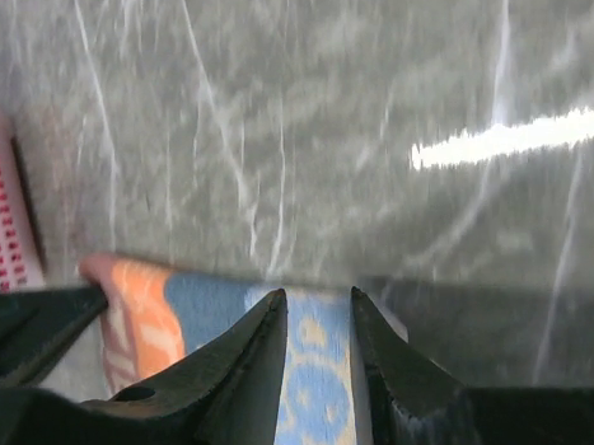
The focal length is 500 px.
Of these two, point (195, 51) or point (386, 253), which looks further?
point (195, 51)

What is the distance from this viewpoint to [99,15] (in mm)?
273

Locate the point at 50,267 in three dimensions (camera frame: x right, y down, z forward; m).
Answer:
(-0.212, 0.039, 0.445)

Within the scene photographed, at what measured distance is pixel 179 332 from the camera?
24.2cm

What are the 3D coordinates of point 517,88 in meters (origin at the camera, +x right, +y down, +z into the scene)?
(0.048, -0.029, 0.106)

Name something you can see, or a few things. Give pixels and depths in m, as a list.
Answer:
- towel (318,295): 0.167 m

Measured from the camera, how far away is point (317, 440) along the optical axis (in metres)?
0.170

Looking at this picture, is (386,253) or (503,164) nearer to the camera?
(503,164)

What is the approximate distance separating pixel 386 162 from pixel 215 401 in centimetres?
8.6

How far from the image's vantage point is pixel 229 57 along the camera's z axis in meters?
0.188

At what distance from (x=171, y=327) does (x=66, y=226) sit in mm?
182

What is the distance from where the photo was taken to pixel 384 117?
136 millimetres

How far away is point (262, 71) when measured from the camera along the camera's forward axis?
17.4 centimetres

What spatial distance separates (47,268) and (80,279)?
0.347ft

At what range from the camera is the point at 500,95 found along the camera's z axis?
11.0 cm

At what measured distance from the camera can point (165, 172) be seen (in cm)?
24.3

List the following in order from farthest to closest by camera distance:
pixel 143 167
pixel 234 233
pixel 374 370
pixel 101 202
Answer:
1. pixel 101 202
2. pixel 143 167
3. pixel 234 233
4. pixel 374 370

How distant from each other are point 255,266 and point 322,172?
56 millimetres
